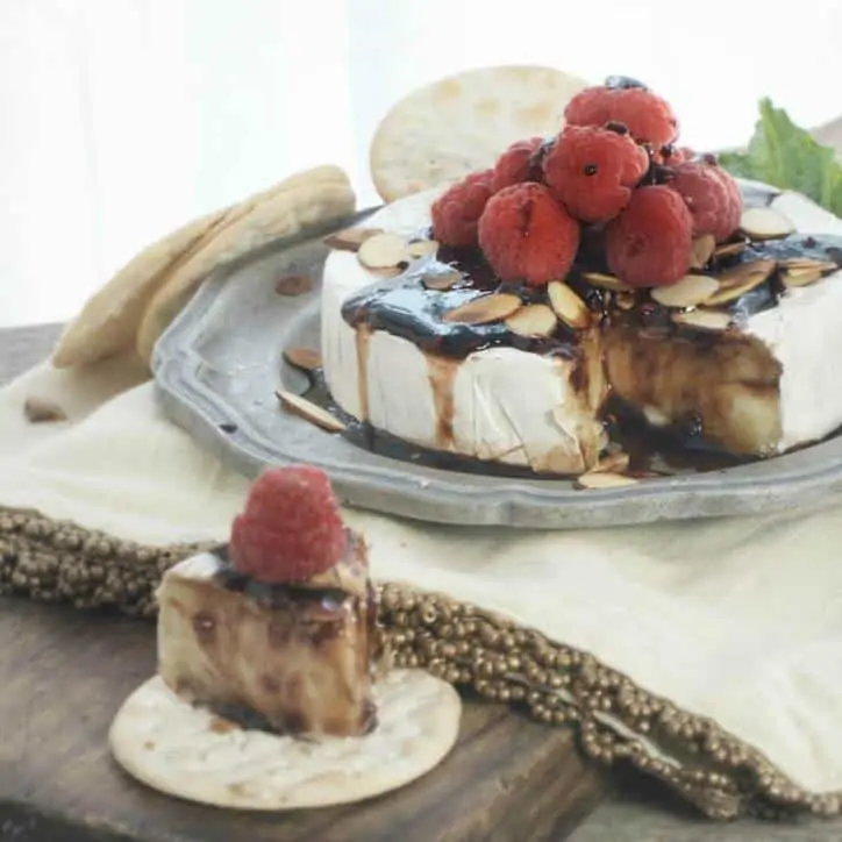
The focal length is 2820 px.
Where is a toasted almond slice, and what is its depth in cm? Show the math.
Position in the image: (485, 308)
Endpoints: (444, 318), (521, 301)
Size in the image = √((521 - 444)² + (318 - 301)²) = 79 px
Actual size ≈ 1.7 cm
Distance = focal length · actual size / size in the image = 2820 · 1.7 / 79 = 60.7 cm
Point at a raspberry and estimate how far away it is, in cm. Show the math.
Position in the image: (289, 527)
Endpoints: (255, 578), (322, 472)
Size in the image = √((322 - 255)² + (578 - 472)²) = 125 px
Actual size ≈ 2.3 cm
Distance = focal length · actual size / size in the image = 2820 · 2.3 / 125 = 51.9 cm
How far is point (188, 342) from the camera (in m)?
0.66
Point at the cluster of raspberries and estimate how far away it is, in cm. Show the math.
Position in the image: (598, 192)
Endpoints: (433, 220), (728, 176)
Size in the image = √((728 - 433)² + (220 - 176)²) = 298 px
Actual size ≈ 6.5 cm
Distance = focal length · actual size / size in the image = 2820 · 6.5 / 298 = 61.5 cm
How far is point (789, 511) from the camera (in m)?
0.59
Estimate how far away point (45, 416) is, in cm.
67.1
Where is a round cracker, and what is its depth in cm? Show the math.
Position in the image: (284, 761)
Endpoints: (116, 757), (455, 740)
Size in the image = √((455 - 116)² + (757 - 740)²) = 339 px
Actual size ≈ 6.2 cm
Distance = focal length · actual size / size in the image = 2820 · 6.2 / 339 = 51.6 cm
